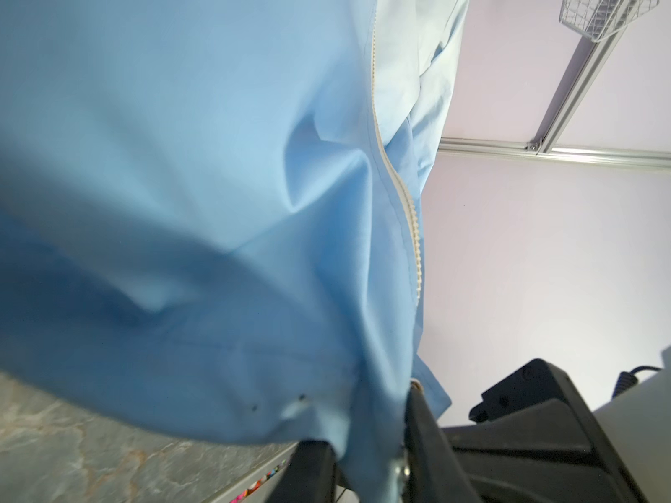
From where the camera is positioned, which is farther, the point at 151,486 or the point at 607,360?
the point at 607,360

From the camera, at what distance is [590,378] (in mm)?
630

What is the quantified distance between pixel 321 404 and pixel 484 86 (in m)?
0.823

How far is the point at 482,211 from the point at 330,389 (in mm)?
853

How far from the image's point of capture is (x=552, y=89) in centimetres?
61.8

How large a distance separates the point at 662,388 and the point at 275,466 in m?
0.317

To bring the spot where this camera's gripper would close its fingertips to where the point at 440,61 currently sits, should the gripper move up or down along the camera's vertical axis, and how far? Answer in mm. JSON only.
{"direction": "up", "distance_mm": 277}

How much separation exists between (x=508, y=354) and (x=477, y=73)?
667mm

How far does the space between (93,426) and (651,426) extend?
0.749 ft

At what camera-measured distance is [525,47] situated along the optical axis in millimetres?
559

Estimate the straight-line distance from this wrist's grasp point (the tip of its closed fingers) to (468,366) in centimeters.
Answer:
74.8

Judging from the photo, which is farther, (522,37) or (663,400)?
(522,37)

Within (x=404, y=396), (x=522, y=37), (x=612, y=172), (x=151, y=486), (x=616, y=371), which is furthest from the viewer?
(x=612, y=172)

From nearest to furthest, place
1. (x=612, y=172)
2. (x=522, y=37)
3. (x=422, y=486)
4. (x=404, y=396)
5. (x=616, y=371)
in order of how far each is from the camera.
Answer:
1. (x=422, y=486)
2. (x=404, y=396)
3. (x=522, y=37)
4. (x=616, y=371)
5. (x=612, y=172)

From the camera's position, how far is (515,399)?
145 millimetres

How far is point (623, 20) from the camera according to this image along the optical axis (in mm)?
442

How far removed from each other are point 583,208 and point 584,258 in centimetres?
13.5

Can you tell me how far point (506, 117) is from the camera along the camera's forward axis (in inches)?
28.75

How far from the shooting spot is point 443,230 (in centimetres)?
81.9

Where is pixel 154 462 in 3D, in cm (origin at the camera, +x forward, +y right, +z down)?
(16.2, -9.4, 10.4)

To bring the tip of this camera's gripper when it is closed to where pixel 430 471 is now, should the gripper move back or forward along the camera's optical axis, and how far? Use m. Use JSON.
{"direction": "back", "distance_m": 0.034}

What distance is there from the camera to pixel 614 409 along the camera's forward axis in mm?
115

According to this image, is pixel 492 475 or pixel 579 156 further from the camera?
pixel 579 156

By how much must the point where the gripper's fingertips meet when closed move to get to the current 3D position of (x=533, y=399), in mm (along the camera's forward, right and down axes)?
(42, 92, 22)

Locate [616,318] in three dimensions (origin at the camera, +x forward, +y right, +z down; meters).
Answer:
(0.640, 0.711, 0.159)

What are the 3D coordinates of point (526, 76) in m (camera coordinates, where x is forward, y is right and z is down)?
(0.611, 0.450, -0.385)

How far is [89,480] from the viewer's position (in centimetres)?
13.4
